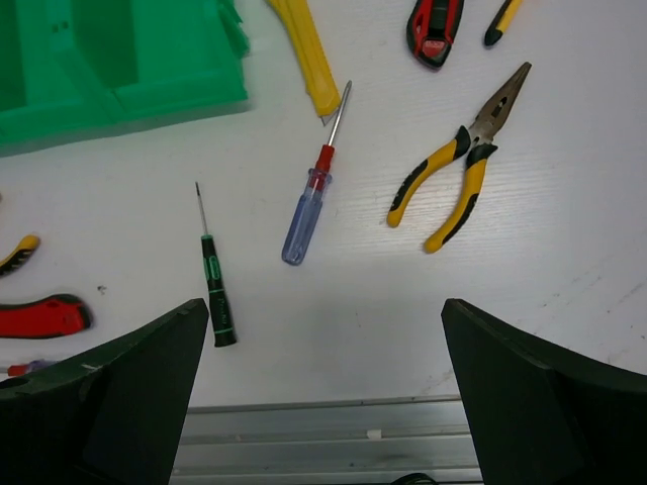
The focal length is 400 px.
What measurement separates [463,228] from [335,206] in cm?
10.6

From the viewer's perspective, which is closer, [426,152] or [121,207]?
[426,152]

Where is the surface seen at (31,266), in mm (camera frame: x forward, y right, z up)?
(382, -289, -20)

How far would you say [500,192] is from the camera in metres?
0.316

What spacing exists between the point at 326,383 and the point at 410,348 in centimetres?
7.8

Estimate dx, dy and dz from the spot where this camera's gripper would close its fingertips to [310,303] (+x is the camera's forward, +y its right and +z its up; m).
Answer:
(0.191, -0.013, -0.027)

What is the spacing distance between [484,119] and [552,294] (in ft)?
0.483

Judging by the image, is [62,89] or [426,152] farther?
[62,89]

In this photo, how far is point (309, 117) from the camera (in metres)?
0.340

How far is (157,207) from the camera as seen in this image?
1.187ft

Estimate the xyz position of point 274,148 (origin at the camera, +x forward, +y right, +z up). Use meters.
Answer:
(0.344, -0.047, 0.084)

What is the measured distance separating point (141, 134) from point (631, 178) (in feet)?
1.354

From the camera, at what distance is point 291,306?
343 millimetres

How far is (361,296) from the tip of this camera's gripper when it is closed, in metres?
0.188

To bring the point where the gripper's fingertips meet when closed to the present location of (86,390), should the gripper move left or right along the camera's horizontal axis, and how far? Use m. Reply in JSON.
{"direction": "left", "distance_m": 0.045}

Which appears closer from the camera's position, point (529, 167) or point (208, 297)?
point (529, 167)

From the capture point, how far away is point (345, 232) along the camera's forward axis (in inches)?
13.19

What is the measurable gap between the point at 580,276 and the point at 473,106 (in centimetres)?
15.8

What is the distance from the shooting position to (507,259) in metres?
0.315

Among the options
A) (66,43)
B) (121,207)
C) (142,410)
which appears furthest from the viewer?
(121,207)

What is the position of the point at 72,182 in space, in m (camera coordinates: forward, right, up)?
(0.375, -0.244, 0.060)

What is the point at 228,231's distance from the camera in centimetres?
35.1

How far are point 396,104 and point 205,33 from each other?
181mm

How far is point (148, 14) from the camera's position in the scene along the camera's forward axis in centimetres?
35.8

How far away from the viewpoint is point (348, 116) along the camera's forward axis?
1.097 ft

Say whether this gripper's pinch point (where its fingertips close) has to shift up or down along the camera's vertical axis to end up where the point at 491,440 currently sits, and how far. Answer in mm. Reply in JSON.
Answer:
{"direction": "down", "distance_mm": 29}

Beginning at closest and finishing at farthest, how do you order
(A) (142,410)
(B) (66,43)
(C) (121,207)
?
1. (A) (142,410)
2. (B) (66,43)
3. (C) (121,207)
